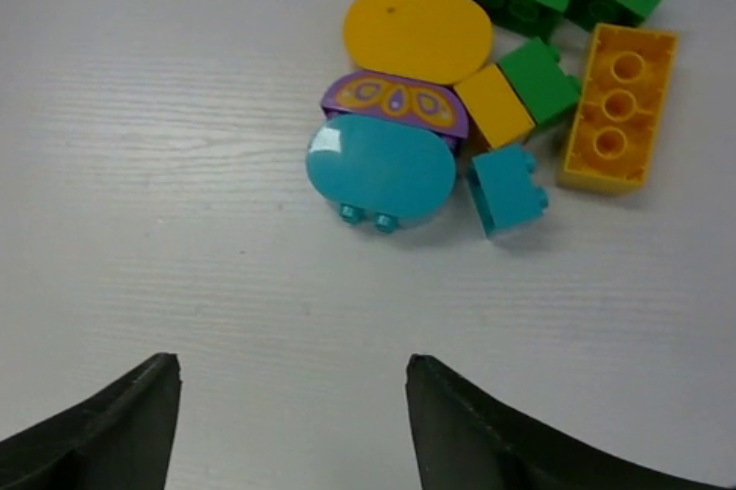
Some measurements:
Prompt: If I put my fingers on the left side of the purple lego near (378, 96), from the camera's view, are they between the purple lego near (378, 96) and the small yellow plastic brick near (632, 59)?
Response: no

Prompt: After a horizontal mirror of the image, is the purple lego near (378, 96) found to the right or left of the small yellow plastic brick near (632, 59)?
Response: right

